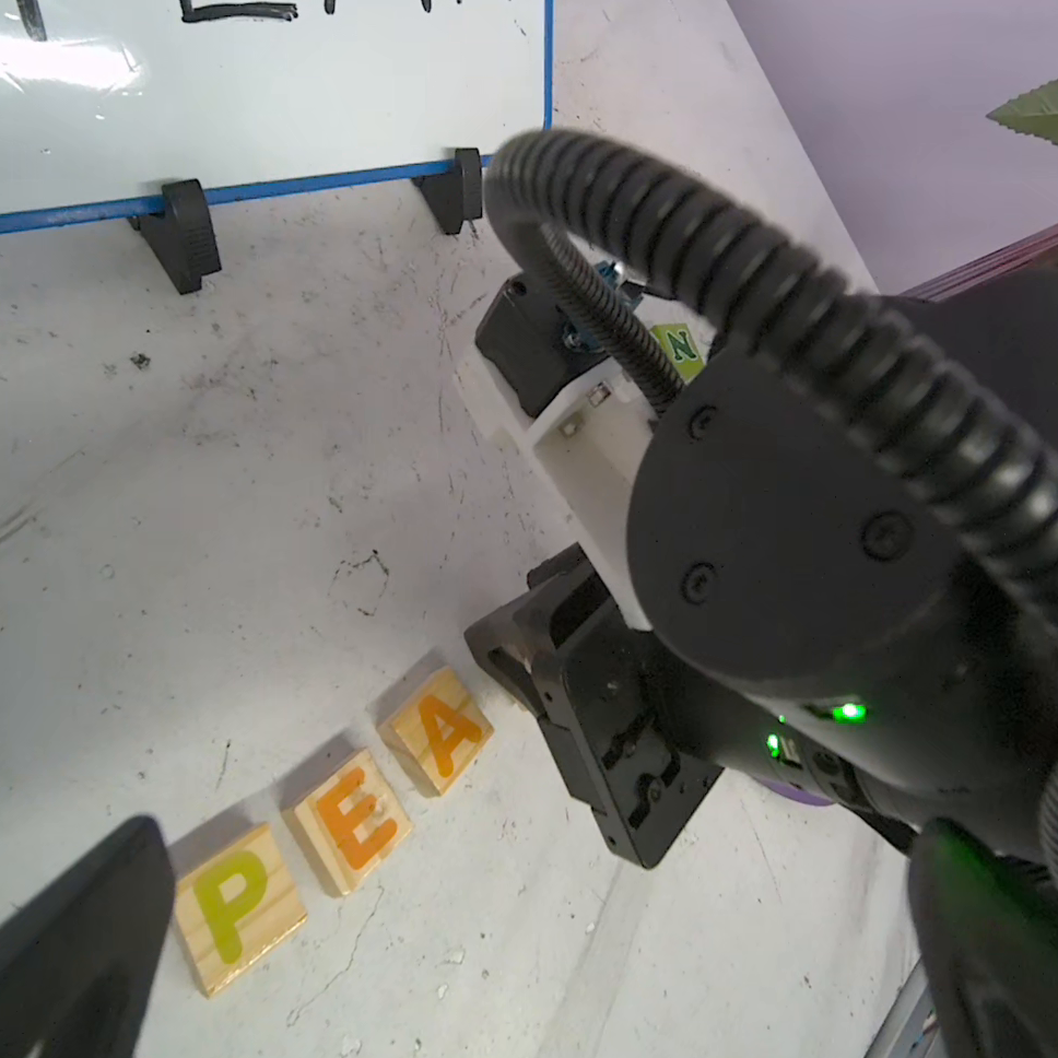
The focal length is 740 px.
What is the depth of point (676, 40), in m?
0.624
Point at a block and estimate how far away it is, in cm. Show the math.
Pixel: (235, 901)
Opposite edges: (204, 862), (267, 953)
Size in the image = sqrt((267 - 204)**2 + (953 - 862)**2) = 111 px
Actual size ~ 3.0 cm
Distance from the camera = focal length * actual size / size in the image = 740 * 3.0 / 111 = 20.0 cm
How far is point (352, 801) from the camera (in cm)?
23.4
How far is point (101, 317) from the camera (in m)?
0.263
